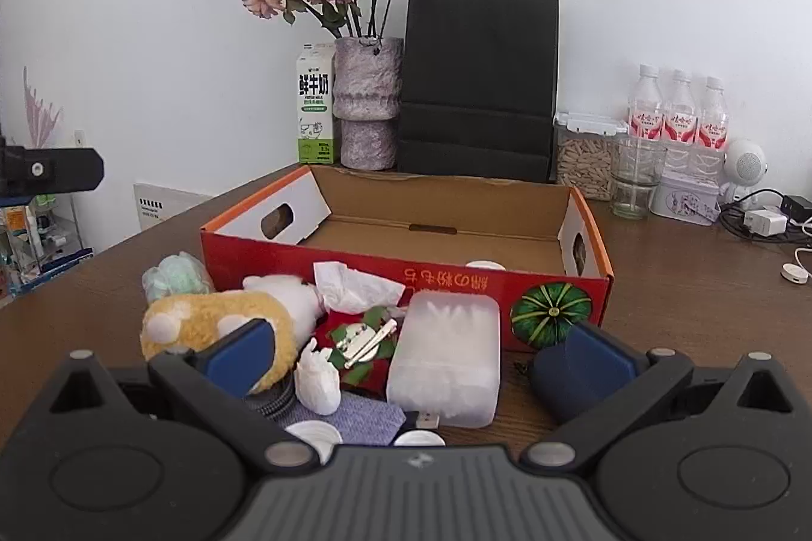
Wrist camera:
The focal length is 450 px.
> Which is horizontally closer to the right edge of the image, the dark blue pouch or the crumpled tissue?
the dark blue pouch
> For a person facing the camera, which one is on their right, the dark blue pouch or the crumpled tissue?
the crumpled tissue
